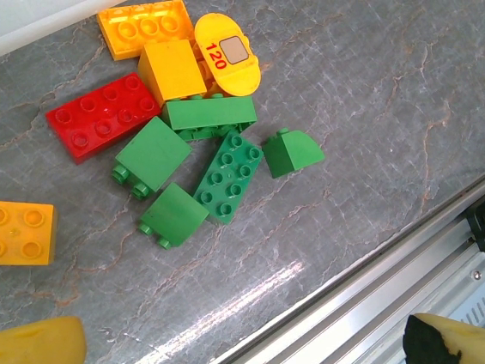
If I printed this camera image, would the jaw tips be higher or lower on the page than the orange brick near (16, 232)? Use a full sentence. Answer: The jaw tips are lower in the camera image.
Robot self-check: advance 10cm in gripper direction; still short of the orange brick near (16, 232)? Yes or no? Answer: no
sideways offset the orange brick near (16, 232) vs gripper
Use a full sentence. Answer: I need to move sideways to line up with the orange brick near (16, 232), and the move is 113mm to the left.
